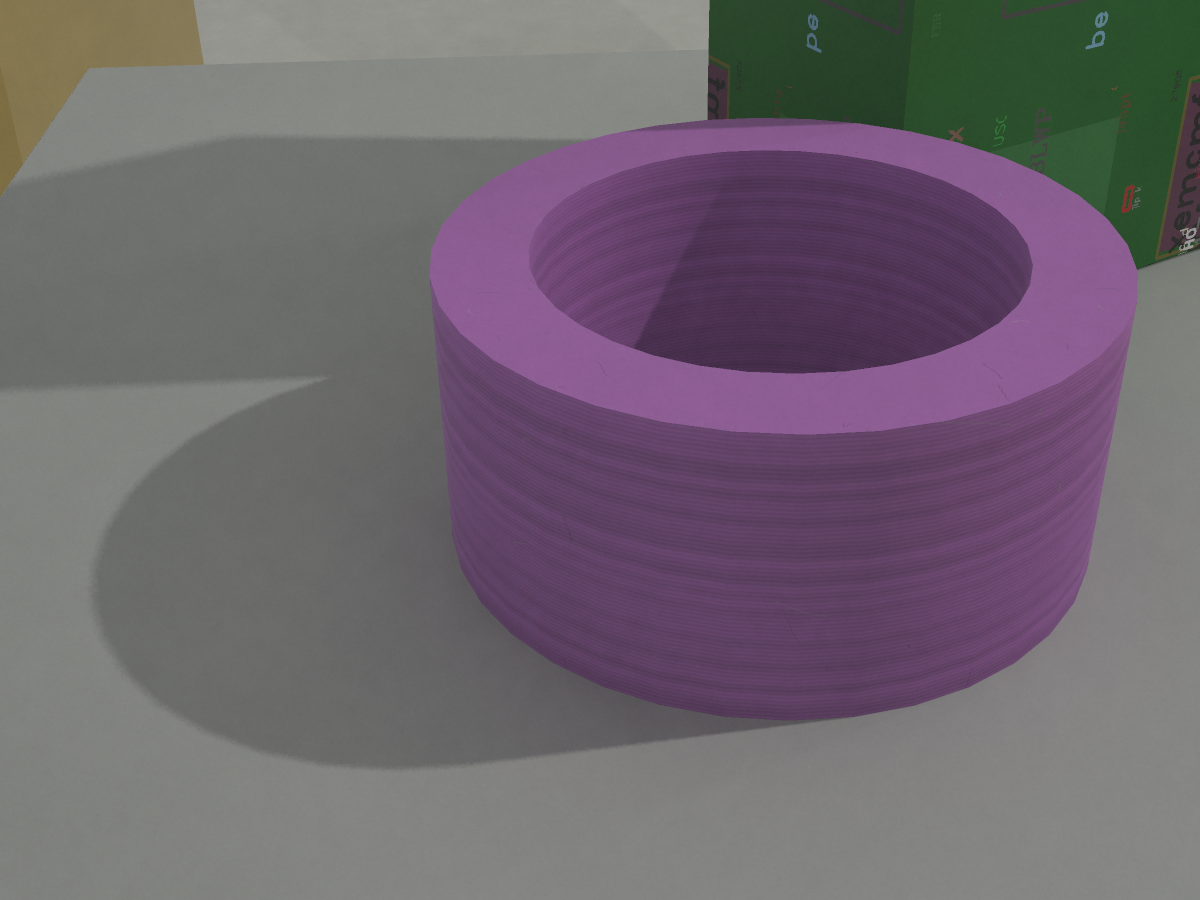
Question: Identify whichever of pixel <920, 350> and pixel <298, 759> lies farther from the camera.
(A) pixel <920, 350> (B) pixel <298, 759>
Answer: A

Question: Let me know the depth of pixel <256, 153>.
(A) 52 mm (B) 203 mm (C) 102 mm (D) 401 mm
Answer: D

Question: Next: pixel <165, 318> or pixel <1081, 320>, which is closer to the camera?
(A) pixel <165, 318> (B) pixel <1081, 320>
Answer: B

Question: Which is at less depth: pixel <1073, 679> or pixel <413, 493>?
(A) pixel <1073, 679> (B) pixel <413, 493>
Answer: A

